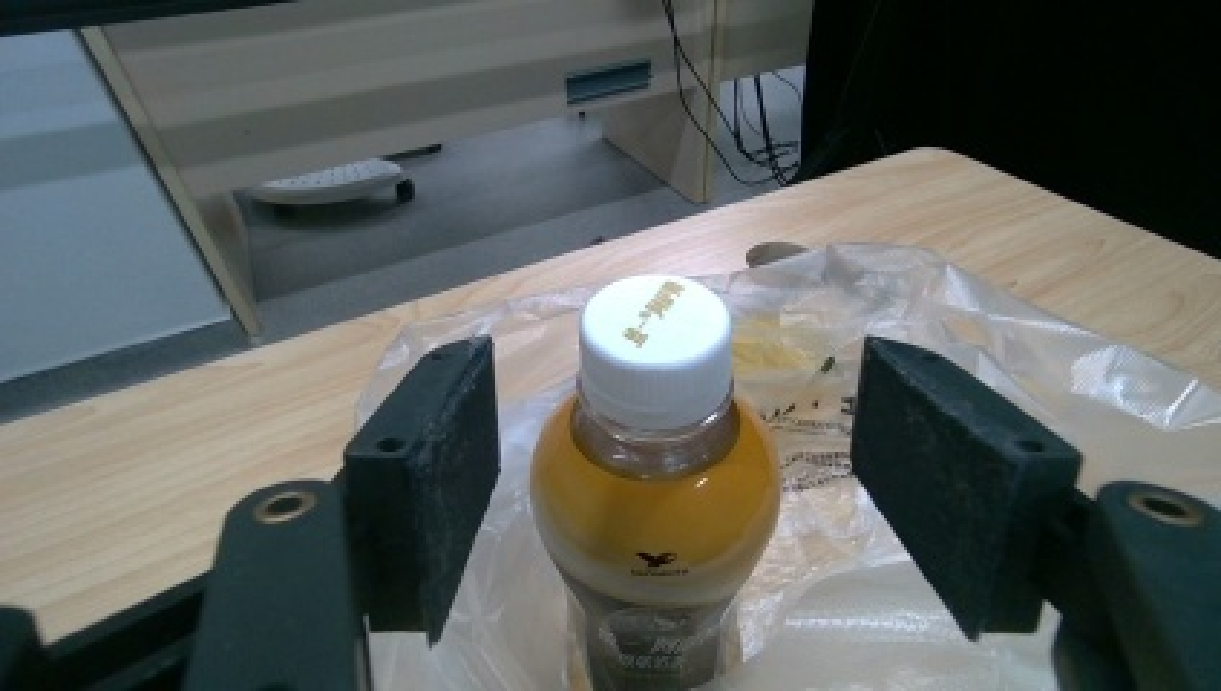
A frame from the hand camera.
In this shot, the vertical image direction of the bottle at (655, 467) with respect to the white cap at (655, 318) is down.
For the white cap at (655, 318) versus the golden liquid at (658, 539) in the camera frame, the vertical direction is up.
